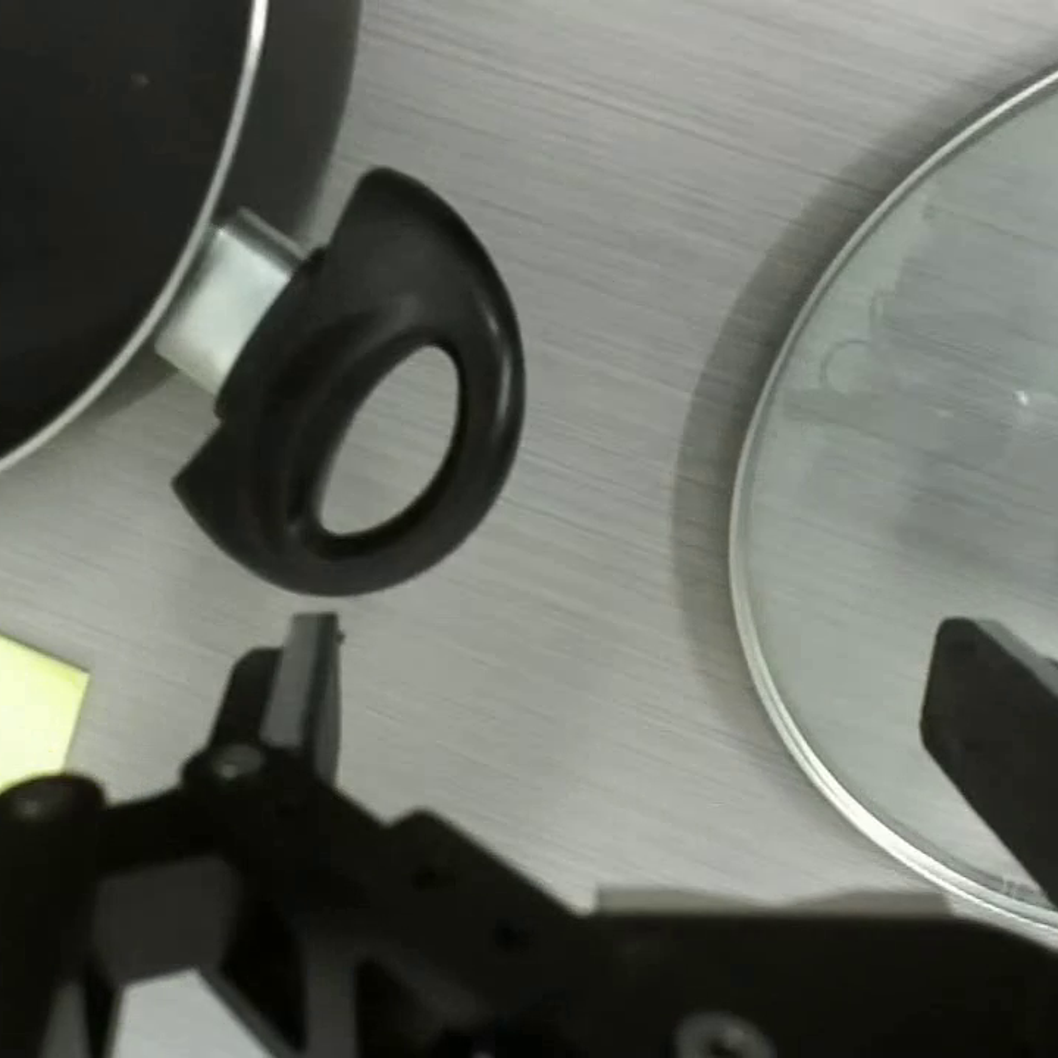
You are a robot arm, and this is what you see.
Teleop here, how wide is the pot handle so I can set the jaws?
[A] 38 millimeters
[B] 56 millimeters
[B] 56 millimeters
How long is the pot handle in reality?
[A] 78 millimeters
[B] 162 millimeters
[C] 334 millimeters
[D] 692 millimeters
[A] 78 millimeters
